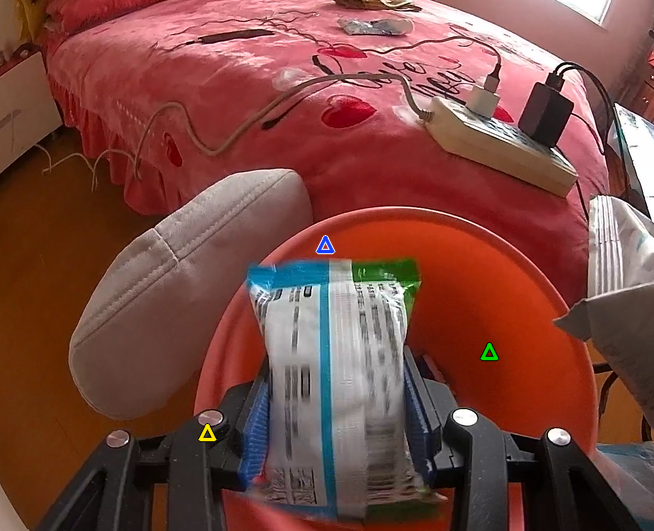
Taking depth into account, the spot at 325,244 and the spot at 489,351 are 13.3 centimetres apart.
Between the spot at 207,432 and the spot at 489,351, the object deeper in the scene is the spot at 489,351.
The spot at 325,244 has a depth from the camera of 16.5 centimetres.
